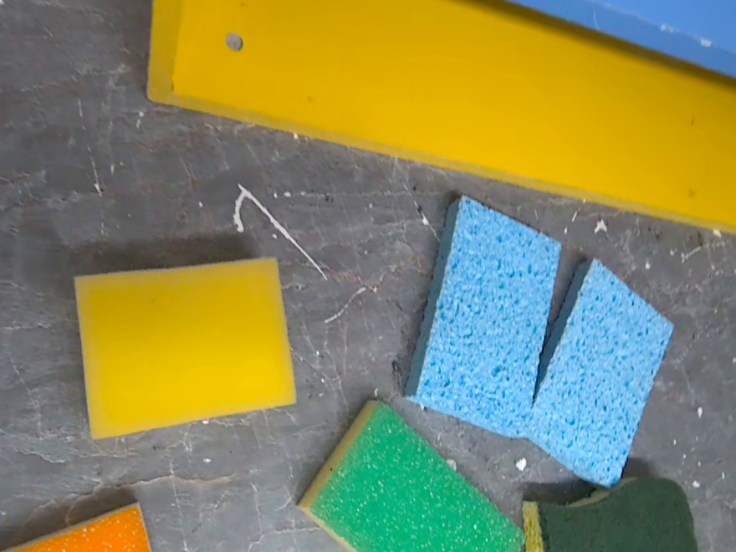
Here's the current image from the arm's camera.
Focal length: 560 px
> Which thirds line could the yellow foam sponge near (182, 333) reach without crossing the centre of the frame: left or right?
left
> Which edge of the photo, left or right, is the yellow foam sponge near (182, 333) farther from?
right
